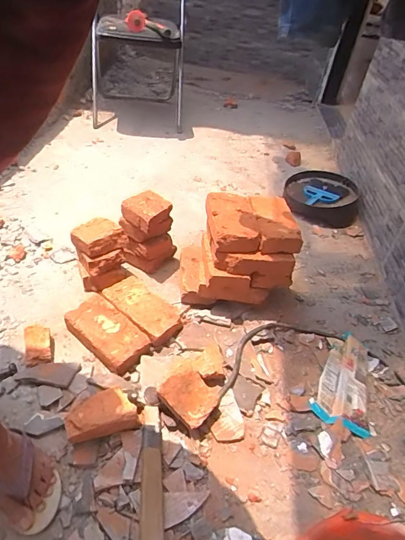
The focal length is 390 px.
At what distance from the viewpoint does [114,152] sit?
5.500ft

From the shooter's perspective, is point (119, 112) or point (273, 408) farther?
point (119, 112)

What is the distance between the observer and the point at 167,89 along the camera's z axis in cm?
232.3

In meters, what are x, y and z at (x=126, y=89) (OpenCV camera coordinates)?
(-0.459, -1.087, 2.274)

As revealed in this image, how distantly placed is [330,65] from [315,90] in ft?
0.543

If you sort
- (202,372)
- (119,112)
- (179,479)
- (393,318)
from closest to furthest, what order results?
(179,479)
(202,372)
(393,318)
(119,112)

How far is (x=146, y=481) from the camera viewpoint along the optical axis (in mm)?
710

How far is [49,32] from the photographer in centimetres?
27.6

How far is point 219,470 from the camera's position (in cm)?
75.2

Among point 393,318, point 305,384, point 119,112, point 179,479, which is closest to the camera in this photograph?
point 179,479

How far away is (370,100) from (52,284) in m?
1.367

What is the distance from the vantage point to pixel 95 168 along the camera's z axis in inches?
61.20

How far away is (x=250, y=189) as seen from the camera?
1.587 metres

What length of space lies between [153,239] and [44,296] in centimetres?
32.7

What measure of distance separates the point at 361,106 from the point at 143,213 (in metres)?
1.149

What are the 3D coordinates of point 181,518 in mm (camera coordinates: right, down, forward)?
(-36, 408, 679)

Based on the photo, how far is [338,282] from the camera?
1.193 m

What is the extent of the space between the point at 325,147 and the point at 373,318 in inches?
49.05

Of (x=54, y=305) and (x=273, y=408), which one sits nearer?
(x=273, y=408)

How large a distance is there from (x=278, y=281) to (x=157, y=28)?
1.289 metres

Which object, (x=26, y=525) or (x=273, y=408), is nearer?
(x=26, y=525)

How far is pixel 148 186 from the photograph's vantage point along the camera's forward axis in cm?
151.6

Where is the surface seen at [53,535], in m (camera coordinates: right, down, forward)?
(-0.238, 0.420, 0.649)
